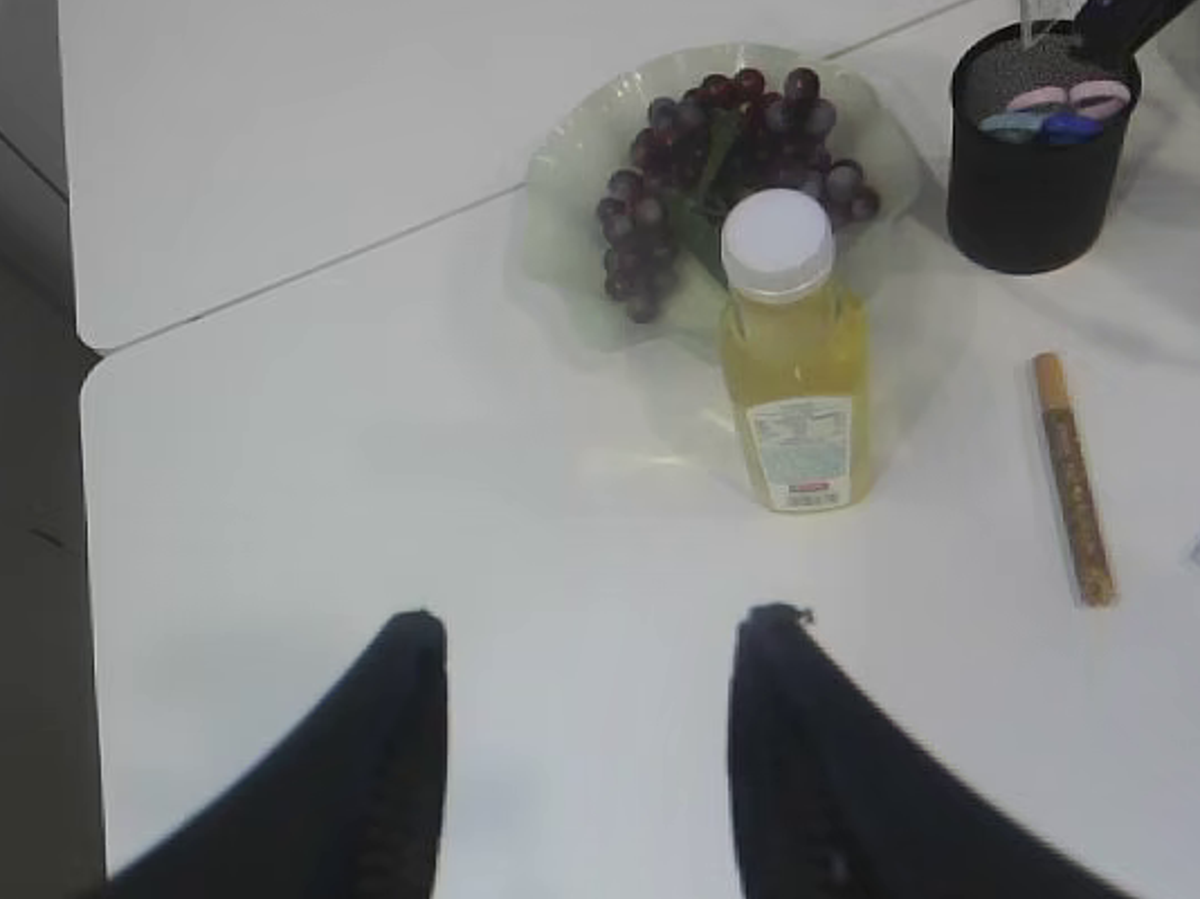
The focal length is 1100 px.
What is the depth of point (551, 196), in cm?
65.1
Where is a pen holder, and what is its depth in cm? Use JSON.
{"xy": [1041, 151], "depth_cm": 51.0}
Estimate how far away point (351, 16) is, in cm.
83.8
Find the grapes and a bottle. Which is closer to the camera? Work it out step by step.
Grapes: at (711, 174), depth ≈ 60.3 cm
Bottle: at (794, 351), depth ≈ 43.9 cm
Comparison: 43.9 < 60.3
Closer to the camera: bottle
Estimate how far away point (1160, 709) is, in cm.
48.0
